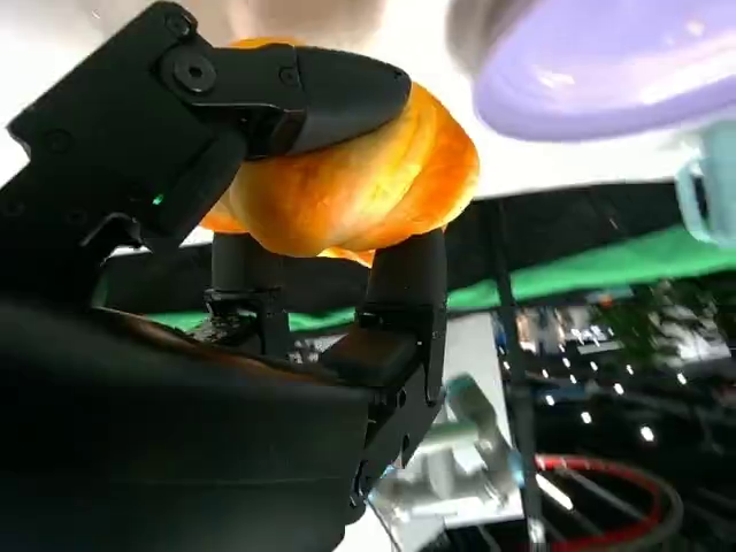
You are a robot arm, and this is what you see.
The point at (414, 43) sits 0.19 metres from the camera.
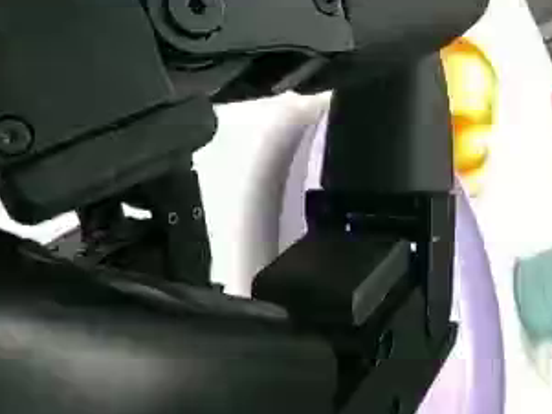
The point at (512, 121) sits 0.62 metres from the camera.
